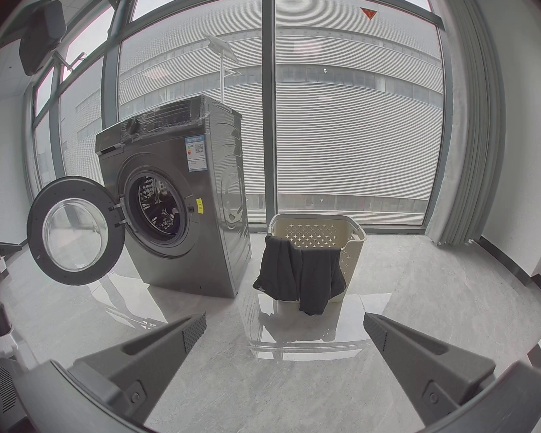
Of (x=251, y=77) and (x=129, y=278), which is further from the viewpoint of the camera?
(x=251, y=77)

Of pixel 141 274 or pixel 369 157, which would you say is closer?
pixel 141 274

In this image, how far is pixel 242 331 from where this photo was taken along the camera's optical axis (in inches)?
23.53

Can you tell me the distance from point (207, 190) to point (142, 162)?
296 millimetres

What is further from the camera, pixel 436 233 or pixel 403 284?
pixel 436 233

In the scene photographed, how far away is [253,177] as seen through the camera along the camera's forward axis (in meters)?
1.273

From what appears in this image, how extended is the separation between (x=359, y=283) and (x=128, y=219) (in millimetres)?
1200

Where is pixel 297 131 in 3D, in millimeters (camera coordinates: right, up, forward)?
(188, 616, 1151)

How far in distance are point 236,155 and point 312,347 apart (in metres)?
0.870

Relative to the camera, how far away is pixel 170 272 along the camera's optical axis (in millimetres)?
732

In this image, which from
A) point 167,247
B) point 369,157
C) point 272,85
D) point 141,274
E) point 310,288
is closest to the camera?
point 310,288

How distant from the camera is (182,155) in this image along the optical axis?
50.6 cm

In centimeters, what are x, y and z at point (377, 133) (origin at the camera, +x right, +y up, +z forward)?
(79.3, 64.1, 107.6)

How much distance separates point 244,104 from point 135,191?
0.888m

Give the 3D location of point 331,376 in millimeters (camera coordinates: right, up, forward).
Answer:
(199, -534, 401)

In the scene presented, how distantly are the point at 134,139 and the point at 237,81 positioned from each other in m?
0.876

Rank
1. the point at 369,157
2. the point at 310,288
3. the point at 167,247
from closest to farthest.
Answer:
the point at 310,288 < the point at 167,247 < the point at 369,157

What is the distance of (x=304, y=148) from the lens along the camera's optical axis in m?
1.190

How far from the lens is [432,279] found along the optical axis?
726mm

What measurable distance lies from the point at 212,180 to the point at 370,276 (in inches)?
36.71

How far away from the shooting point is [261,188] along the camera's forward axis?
1.303 metres

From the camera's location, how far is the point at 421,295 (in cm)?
64.5

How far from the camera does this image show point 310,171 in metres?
1.252
